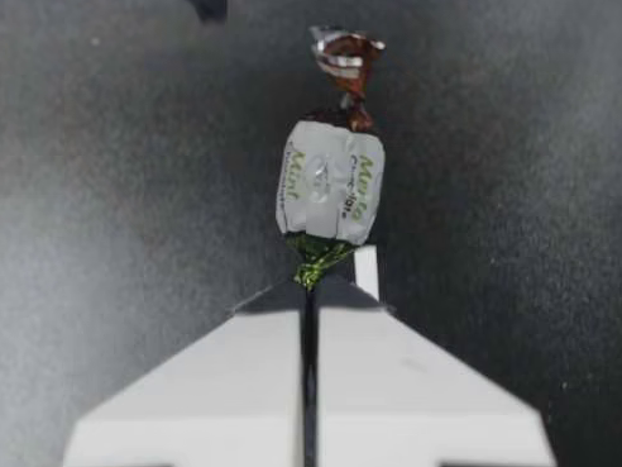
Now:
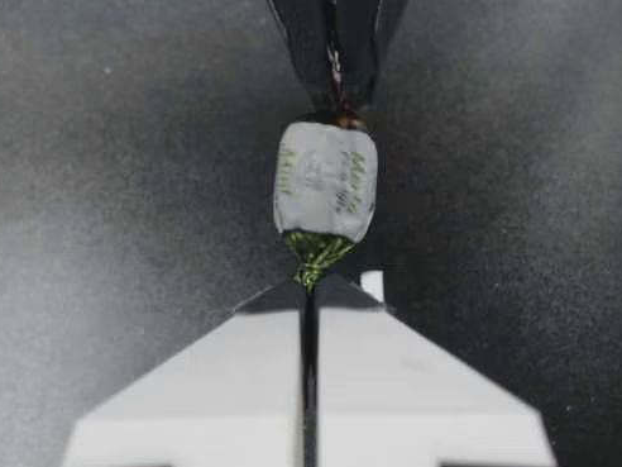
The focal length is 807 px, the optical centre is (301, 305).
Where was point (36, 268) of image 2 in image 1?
[24, 246]
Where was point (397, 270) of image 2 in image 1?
[390, 245]
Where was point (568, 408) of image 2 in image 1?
[563, 385]
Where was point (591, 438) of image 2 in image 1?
[586, 415]
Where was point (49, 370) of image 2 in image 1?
[40, 349]
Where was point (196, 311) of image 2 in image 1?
[187, 290]
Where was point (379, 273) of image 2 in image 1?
[373, 249]
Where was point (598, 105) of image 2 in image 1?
[596, 76]
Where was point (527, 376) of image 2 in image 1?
[523, 353]
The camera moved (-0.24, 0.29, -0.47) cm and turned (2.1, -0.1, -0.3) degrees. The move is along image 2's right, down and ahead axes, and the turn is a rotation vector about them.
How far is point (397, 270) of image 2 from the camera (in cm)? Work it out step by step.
Match in image 1: (390, 245)
Lens distortion: small
With the camera's turn undone = (390, 245) rotated by (-2.1, 0.1, 0.3) degrees = (391, 275)
Disparity in x = 391 - 397 = -6 px, too small to triangulate
Depth: about 35.8 cm
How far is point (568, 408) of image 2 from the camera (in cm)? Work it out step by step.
Match in image 1: (563, 385)
Lens distortion: small
With the camera's turn undone = (563, 385) rotated by (-2.1, 0.1, 0.3) degrees = (565, 416)
Disparity in y = 416 - 408 = 8 px, too small to triangulate
Depth: about 33.8 cm
